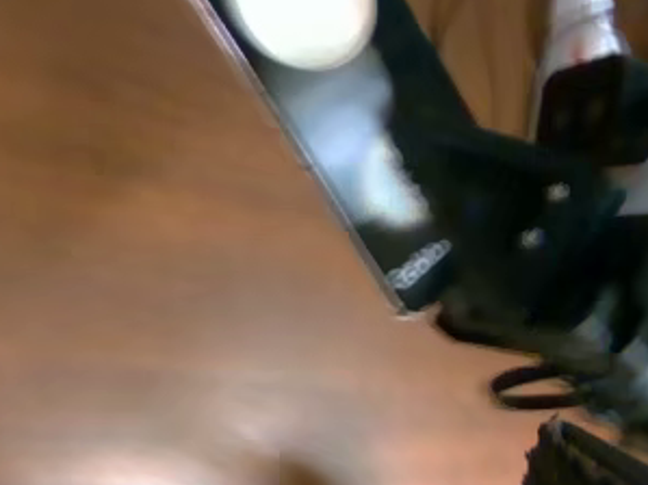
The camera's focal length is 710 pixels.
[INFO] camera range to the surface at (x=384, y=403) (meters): 0.59
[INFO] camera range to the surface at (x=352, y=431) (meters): 0.57
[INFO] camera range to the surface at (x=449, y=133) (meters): 0.26
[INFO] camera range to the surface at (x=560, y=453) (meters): 0.10
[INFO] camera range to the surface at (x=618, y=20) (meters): 0.77
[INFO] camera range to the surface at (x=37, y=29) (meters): 0.38
